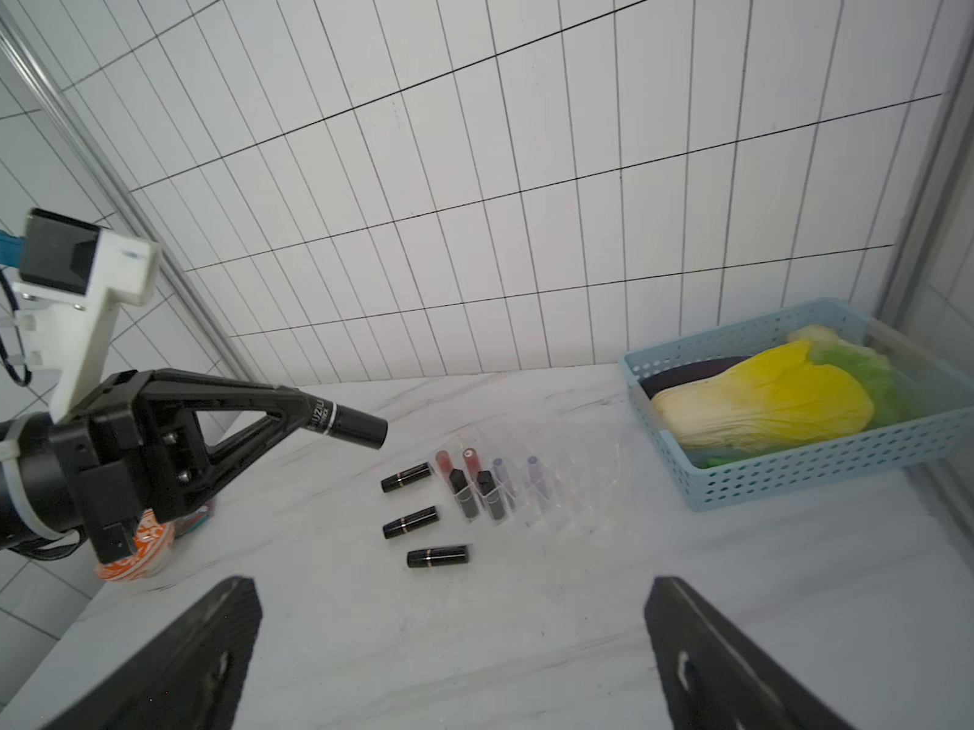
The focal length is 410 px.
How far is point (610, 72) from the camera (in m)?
0.50
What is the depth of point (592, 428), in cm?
61.7
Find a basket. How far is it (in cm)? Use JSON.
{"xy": [835, 465], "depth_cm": 43.7}
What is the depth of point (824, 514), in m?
0.44
